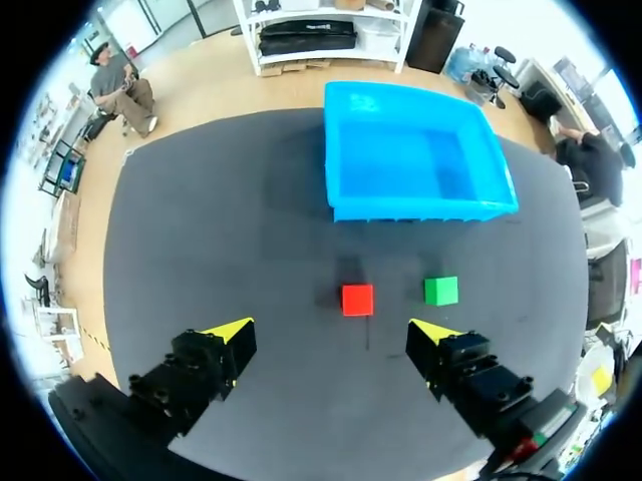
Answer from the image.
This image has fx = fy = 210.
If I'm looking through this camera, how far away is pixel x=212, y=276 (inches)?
8.9 in from the camera.
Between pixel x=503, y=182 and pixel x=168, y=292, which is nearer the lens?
Should be pixel x=503, y=182.
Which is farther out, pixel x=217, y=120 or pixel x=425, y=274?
I'd go with pixel x=217, y=120.
